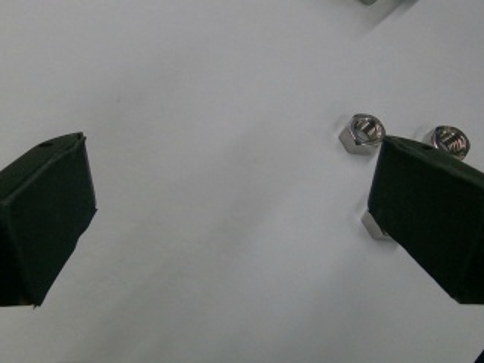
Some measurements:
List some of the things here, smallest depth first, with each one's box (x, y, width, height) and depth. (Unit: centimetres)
1. silver metal hex nut: [361, 210, 32, 30]; 17.6 cm
2. silver metal hex nut: [339, 113, 47, 41]; 18.5 cm
3. silver metal hex nut: [424, 126, 46, 34]; 18.8 cm

